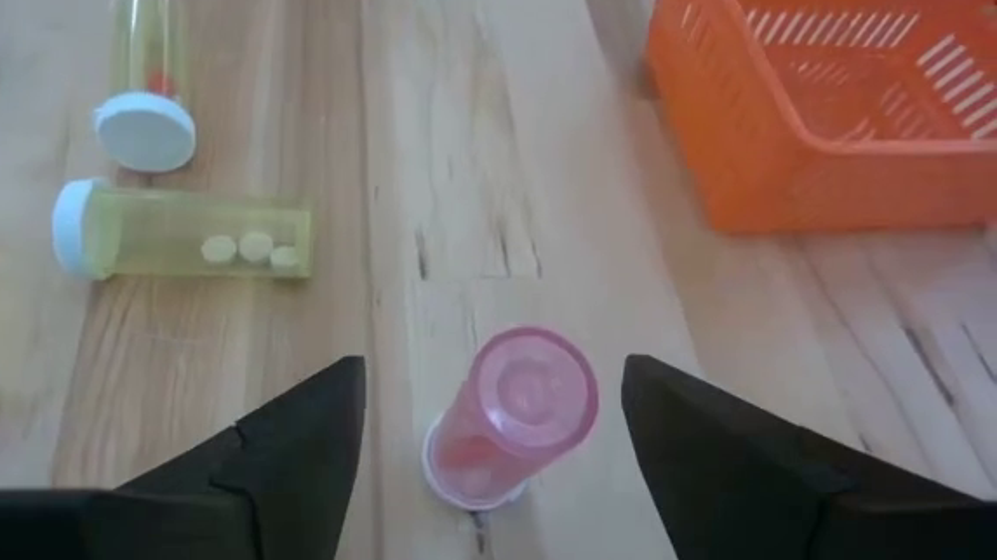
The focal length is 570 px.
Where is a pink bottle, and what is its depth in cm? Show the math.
Pixel: (519, 418)
Edges: (467, 381), (549, 464)
Apparent size = √((549 - 467)² + (464 - 381)²) = 117 px
Physical size ≈ 1.9 cm
Depth = focal length · physical size / apparent size = 570 · 1.9 / 117 = 9.3 cm
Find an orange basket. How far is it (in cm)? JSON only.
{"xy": [825, 60], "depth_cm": 24.2}
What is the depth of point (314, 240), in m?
0.172
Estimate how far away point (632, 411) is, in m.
0.103
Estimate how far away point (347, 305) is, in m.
0.164
